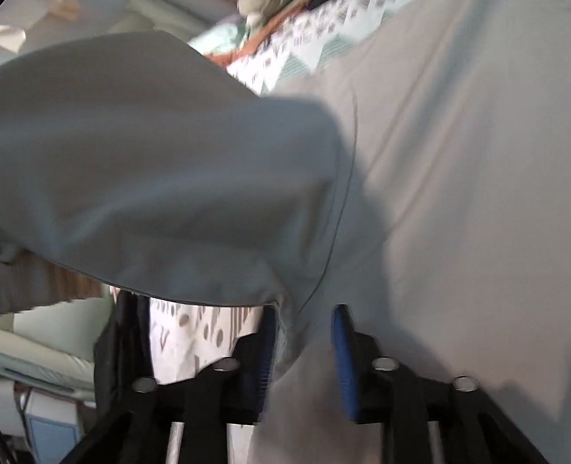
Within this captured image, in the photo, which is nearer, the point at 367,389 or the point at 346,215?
the point at 367,389

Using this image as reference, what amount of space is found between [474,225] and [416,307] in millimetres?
49

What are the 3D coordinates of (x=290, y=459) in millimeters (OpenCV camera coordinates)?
(1, 154, 134)

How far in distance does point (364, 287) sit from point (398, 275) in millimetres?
20

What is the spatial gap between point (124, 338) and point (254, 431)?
1.061 ft

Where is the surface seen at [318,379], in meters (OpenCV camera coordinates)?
(0.020, 0.091, 0.149)

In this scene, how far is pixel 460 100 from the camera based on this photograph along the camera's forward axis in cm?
13.1

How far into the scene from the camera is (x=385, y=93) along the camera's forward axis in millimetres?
185

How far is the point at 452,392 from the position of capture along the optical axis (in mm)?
58

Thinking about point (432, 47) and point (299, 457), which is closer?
point (299, 457)

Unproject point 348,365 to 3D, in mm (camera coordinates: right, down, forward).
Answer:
(20, 43, 78)

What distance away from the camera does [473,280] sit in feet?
0.323

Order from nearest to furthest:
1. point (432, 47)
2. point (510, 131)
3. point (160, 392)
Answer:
1. point (160, 392)
2. point (510, 131)
3. point (432, 47)

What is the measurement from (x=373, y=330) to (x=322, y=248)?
63 millimetres

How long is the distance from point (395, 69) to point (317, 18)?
330 millimetres

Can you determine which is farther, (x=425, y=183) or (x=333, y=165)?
(x=333, y=165)

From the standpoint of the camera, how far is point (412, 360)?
0.342 ft

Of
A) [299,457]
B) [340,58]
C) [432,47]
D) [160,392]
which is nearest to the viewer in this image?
[160,392]

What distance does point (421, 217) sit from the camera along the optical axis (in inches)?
5.06

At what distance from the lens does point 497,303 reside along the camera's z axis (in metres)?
0.087

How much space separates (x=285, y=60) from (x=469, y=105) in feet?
1.169

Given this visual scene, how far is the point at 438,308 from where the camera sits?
104 millimetres

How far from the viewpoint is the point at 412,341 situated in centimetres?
10.7
